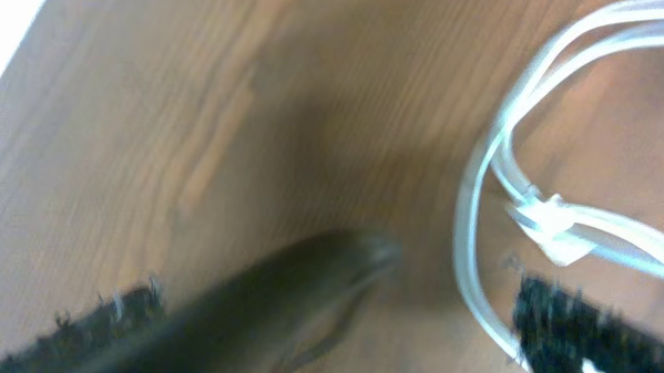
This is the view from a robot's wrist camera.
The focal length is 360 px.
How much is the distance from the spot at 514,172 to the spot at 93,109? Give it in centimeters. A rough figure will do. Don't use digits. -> Thirty-three centimetres
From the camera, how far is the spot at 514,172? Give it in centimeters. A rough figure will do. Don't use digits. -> Eighteen centimetres
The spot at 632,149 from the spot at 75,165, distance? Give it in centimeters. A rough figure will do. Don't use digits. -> Thirty-eight centimetres
